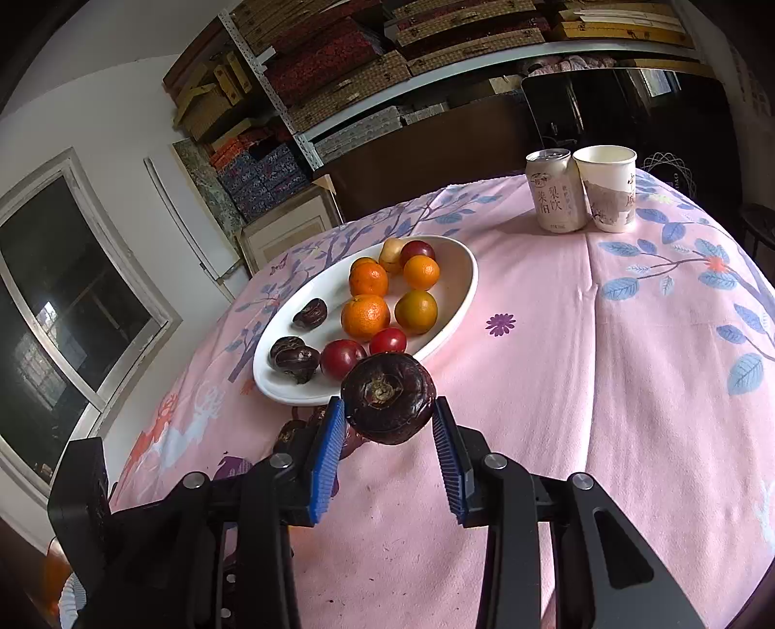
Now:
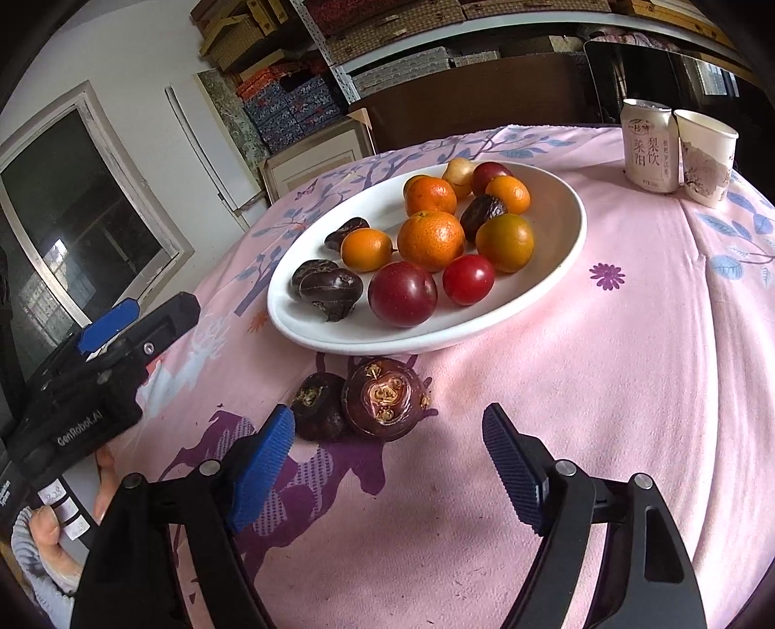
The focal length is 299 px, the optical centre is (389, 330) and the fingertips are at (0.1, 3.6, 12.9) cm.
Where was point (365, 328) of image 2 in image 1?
[323, 387]
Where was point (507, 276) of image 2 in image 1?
[419, 336]
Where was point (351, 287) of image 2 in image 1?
[310, 358]
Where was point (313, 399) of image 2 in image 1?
[289, 437]
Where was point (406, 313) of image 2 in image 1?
[345, 375]
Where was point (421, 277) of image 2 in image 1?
[353, 350]
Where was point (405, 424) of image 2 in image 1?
[347, 448]
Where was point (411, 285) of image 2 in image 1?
[346, 356]
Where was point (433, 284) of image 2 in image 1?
[363, 352]
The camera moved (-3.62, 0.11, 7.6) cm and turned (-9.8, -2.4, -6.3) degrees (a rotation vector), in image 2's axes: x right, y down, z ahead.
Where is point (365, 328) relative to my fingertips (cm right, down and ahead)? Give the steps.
In image 1: (323, 387)
Lens distortion: too large to triangulate
Depth ≈ 19.4 cm
Right of the camera = (x - centre x) * depth / focal length = (365 - 389) * 19.4 / 299 = -1.6 cm
Down from the camera = (y - centre y) * depth / focal length = (328 - 330) * 19.4 / 299 = -0.1 cm
Offset = (right, down, depth) - fingertips = (-1.6, -0.1, 19.4) - (0.1, 3.6, 12.9) = (-1.7, -3.7, 6.5) cm
Between the fingers? no
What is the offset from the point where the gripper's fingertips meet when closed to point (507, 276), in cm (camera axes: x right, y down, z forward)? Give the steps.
In image 1: (419, 336)
Lens distortion: too large to triangulate
Depth ≈ 17.5 cm
Right of the camera ≈ 7.4 cm
Down from the camera ≈ -3.4 cm
Offset = (right, down, depth) - fingertips = (7.4, -3.4, 17.5) - (0.1, 3.6, 12.9) = (7.3, -7.0, 4.6) cm
Between the fingers? no
